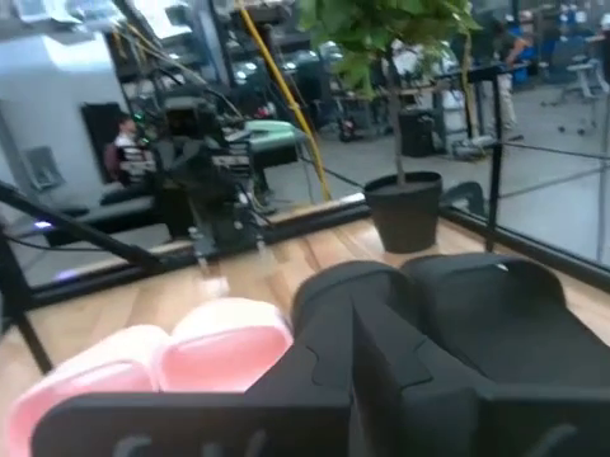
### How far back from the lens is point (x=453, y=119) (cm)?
529.6 cm

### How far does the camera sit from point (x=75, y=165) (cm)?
489.4 cm

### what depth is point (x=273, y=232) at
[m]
0.789 m

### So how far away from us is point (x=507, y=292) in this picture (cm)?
30.7 cm

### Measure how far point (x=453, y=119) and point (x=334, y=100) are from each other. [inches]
69.5 in

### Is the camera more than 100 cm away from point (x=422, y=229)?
no

